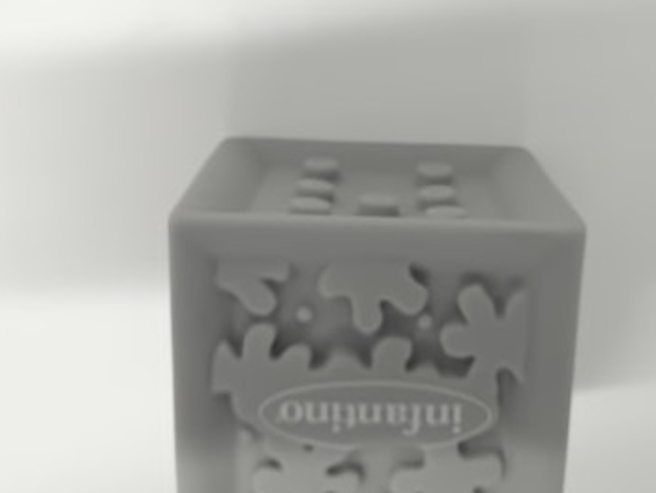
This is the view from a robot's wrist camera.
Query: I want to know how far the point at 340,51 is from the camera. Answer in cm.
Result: 16.8
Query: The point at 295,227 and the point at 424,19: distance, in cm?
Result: 5.8
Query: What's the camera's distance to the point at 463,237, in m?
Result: 0.127
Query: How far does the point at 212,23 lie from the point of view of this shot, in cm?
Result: 16.8
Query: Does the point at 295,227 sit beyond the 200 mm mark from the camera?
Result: no
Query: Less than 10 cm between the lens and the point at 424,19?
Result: no
